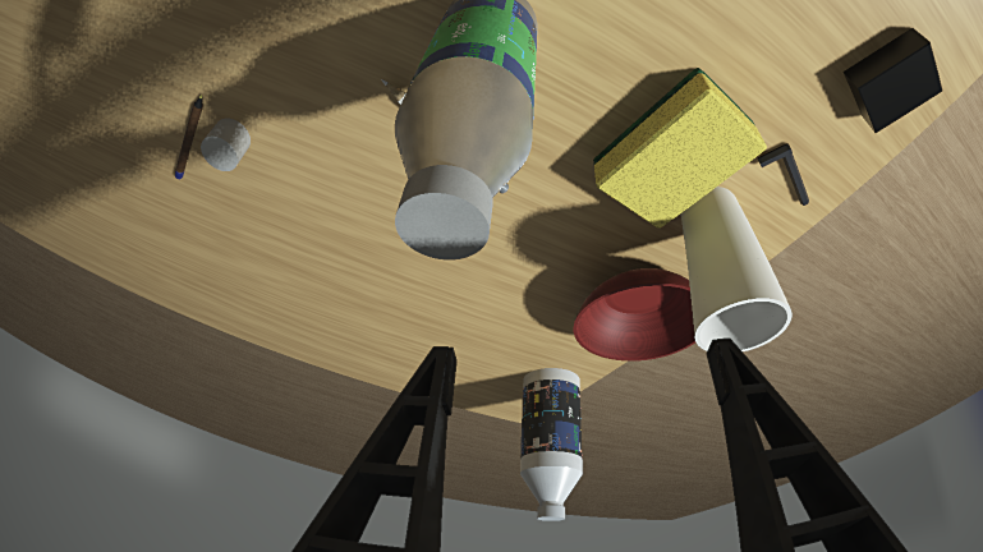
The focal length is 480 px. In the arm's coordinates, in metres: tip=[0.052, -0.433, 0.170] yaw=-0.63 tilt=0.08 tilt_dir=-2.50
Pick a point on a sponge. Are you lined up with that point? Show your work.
Sponge: pixel (678, 151)
Spot straight below the gripper: (564, 25)
Gap right in the image ~ 0.070 m
Gap up in the image ~ -0.068 m
Image right, in the arm's axes = (cos(yaw), sin(yaw)) = (cos(-0.63), sin(-0.63)) = (0.808, -0.589)
Image up, in the arm's axes = (-sin(yaw), cos(yaw)) = (0.589, 0.808)
Move = gap right * image right + gap up * image up = 0.070 * (0.808, -0.589) + (-0.068) * (0.589, 0.808) = (0.017, -0.096) m
New position = tip + move = (0.052, -0.433) + (0.017, -0.096) = (0.069, -0.529) m
Length of the move = sqrt(0.017**2 + (-0.096)**2) = 0.097 m
Lined up (within 0.02 m)? 0.097 >= 0.02, so no
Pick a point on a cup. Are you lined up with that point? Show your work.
Cup: pixel (730, 276)
Spot straight below the gripper: (564, 25)
Gap right in the image ~ 0.102 m
Gap up in the image ~ -0.116 m
Image right, in the arm's axes = (cos(yaw), sin(yaw)) = (cos(-0.63), sin(-0.63)) = (0.808, -0.589)
Image up, in the arm's axes = (-sin(yaw), cos(yaw)) = (0.589, 0.808)
Move = gap right * image right + gap up * image up = 0.102 * (0.808, -0.589) + (-0.116) * (0.589, 0.808) = (0.014, -0.154) m
New position = tip + move = (0.052, -0.433) + (0.014, -0.154) = (0.066, -0.587) m
Length of the move = sqrt(0.014**2 + (-0.154)**2) = 0.155 m
Lined up (within 0.02 m)? 0.155 >= 0.02, so no
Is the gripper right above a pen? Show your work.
Pen: pixel (188, 137)
Spot straight below the gripper: (564, 25)
Gap right in the image ~ -0.283 m
Gap up in the image ~ -0.054 m
Image right, in the arm's axes = (cos(yaw), sin(yaw)) = (cos(-0.63), sin(-0.63)) = (0.808, -0.589)
Image up, in the arm's axes = (-sin(yaw), cos(yaw)) = (0.589, 0.808)
Move = gap right * image right + gap up * image up = -0.283 * (0.808, -0.589) + (-0.054) * (0.589, 0.808) = (-0.260, 0.123) m
New position = tip + move = (0.052, -0.433) + (-0.260, 0.123) = (-0.208, -0.310) m
Length of the move = sqrt((-0.260)**2 + 0.123**2) = 0.288 m
Lined up (within 0.02 m)? 0.288 >= 0.02, so no
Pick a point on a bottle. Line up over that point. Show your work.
Bottle: pixel (467, 122)
Spot straight below the gripper: (564, 25)
Gap right in the image ~ -0.035 m
Gap up in the image ~ 0.018 m (measured in the arm's xy plane; from this camera angle, the point appears below the landing spot)
Image right, in the arm's axes = (cos(yaw), sin(yaw)) = (cos(-0.63), sin(-0.63)) = (0.808, -0.589)
Image up, in the arm's axes = (-sin(yaw), cos(yaw)) = (0.589, 0.808)
Move = gap right * image right + gap up * image up = -0.035 * (0.808, -0.589) + 0.018 * (0.589, 0.808) = (-0.018, 0.035) m
New position = tip + move = (0.052, -0.433) + (-0.018, 0.035) = (0.034, -0.398) m
Length of the move = sqrt((-0.018)**2 + 0.035**2) = 0.039 m
Already lined up (within 0.02 m)? 0.039 >= 0.02, so no
